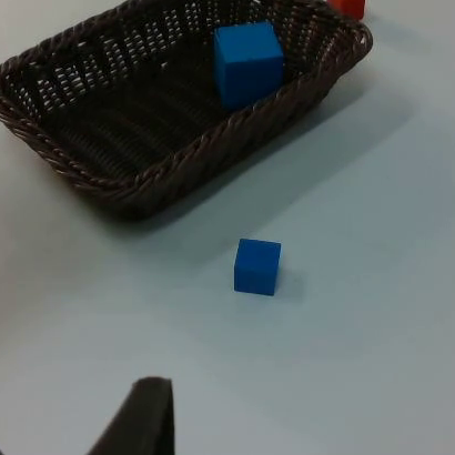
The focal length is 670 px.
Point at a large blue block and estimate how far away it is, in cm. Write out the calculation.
Position in the image: (248, 61)
Edge pixels: (214, 70), (283, 61)
Span in pixels = √((283 − 214)² + (70 − 61)²) = 70 px
Actual span ≈ 5.9 cm
Depth = focal length × actual span / span in pixels = 670 × 5.9 / 70 = 56.5 cm
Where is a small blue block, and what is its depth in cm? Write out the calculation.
Position in the image: (258, 268)
Edge pixels: (253, 292), (260, 241)
Span in pixels = √((260 − 253)² + (292 − 241)²) = 51 px
Actual span ≈ 3.7 cm
Depth = focal length × actual span / span in pixels = 670 × 3.7 / 51 = 48.6 cm
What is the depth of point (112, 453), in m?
0.088
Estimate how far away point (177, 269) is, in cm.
49.3
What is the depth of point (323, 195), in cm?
53.9
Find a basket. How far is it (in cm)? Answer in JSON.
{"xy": [182, 160], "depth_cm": 48.0}
